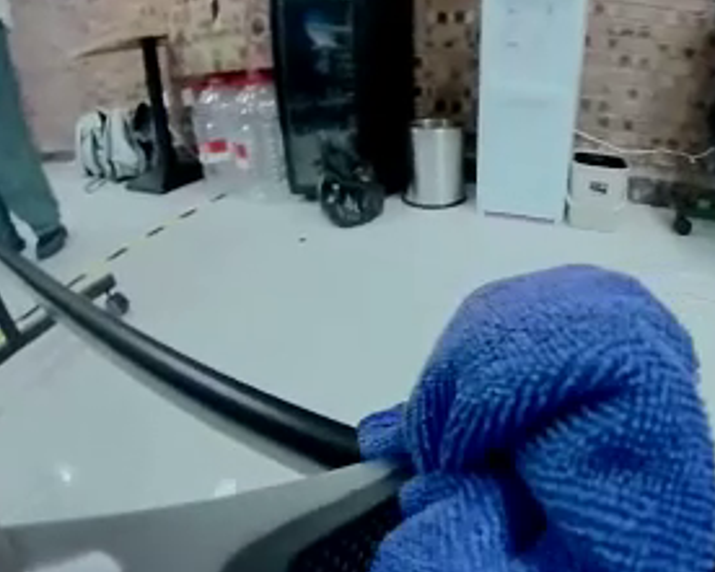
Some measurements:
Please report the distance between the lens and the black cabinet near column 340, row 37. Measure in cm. The depth is 113.1 centimeters.
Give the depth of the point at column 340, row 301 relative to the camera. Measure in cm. 91.0 centimeters or so.
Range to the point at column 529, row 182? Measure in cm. Approximately 107.6 centimeters.
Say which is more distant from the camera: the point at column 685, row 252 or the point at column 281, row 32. I think the point at column 281, row 32.
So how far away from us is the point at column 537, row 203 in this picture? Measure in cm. Around 109.1 centimeters.
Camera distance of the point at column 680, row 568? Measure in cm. Close to 4.0 centimeters.
